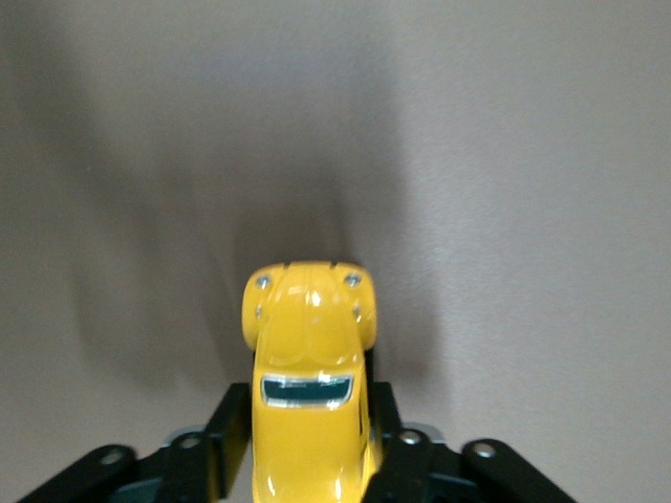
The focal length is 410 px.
camera distance: the spot at pixel x=266, y=241 less than the car located at x=308, y=314? No.
How far is the spot at pixel x=324, y=418 from me, looking through this camera, in cm? Number only. 12
The spot at pixel x=306, y=409 and the spot at pixel x=539, y=132: which one is nearer to the camera? spot at pixel x=306, y=409
Could you estimate how far the spot at pixel x=633, y=199 is from the camera, in cm? Number only. 15
